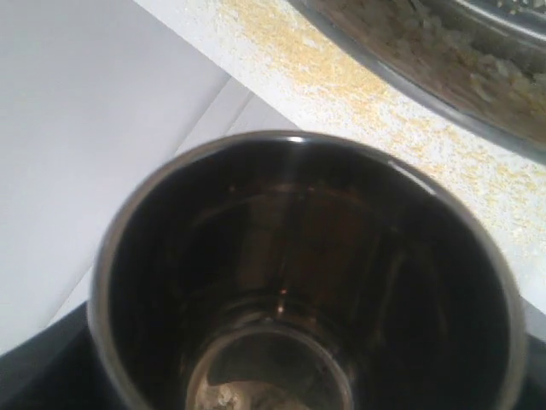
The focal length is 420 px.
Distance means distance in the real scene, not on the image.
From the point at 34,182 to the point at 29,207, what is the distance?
0.170 feet

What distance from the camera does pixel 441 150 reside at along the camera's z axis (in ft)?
1.081

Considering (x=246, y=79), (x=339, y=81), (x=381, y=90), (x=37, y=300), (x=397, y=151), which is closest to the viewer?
(x=381, y=90)

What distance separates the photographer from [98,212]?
2.959 ft

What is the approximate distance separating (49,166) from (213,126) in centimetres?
34.9

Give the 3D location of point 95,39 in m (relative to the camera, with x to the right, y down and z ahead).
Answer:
(-0.371, -0.308, 0.893)

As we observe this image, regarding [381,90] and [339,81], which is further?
[339,81]

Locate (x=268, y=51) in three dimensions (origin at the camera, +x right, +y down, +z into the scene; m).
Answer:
(-0.003, -0.118, 0.371)

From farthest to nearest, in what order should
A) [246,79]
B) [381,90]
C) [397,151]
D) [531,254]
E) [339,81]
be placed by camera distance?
[246,79]
[531,254]
[397,151]
[339,81]
[381,90]

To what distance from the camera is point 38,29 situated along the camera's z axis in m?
0.870

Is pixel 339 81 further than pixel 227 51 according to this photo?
No

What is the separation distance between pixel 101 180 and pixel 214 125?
0.268m

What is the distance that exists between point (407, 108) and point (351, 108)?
7.6 cm

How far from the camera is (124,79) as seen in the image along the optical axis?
2.974 feet

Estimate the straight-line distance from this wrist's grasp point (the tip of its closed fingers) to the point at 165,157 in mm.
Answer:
847

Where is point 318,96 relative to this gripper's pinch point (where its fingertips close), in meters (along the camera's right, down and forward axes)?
(0.042, -0.116, 0.274)

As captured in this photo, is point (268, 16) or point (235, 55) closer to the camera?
point (268, 16)

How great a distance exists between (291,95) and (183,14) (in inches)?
5.36

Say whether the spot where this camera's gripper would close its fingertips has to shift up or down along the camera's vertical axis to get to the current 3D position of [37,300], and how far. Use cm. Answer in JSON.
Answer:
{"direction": "down", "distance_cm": 20.5}

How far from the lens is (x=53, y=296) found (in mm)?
887

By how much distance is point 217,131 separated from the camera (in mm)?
951

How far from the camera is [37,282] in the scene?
0.880 metres

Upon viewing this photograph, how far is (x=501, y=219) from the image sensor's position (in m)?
0.386

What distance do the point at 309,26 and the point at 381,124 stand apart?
0.116 meters

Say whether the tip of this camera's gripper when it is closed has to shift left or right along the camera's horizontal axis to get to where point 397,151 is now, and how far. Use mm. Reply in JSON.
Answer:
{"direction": "right", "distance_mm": 116}

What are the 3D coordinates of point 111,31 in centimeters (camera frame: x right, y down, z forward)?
(-34.1, -32.8, 89.9)

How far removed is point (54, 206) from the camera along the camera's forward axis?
884mm
